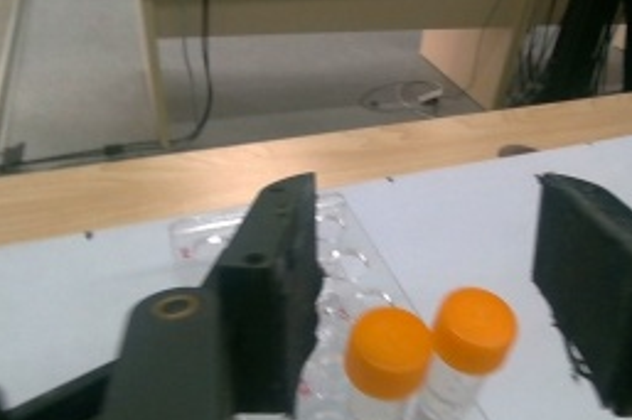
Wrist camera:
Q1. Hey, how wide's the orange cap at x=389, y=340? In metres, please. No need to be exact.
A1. About 0.02 m across.

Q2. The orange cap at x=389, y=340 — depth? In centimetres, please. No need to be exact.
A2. About 13 cm.

